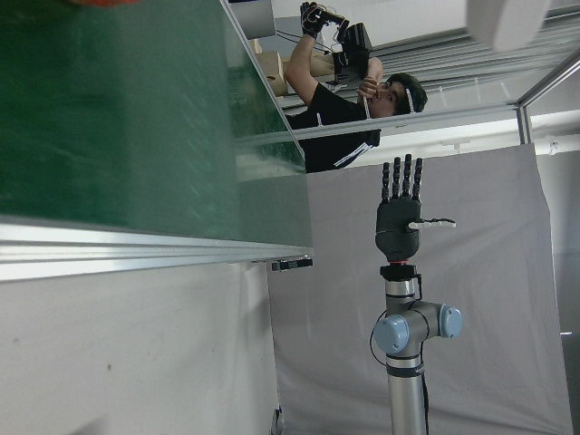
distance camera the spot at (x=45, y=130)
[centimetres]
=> 15.2 cm
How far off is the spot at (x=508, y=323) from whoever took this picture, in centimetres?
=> 133.4 cm
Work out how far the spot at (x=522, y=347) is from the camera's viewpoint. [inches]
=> 52.1 in
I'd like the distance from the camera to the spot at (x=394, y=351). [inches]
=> 34.9 in
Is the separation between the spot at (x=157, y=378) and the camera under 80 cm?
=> Yes
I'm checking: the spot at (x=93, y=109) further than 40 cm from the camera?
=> No
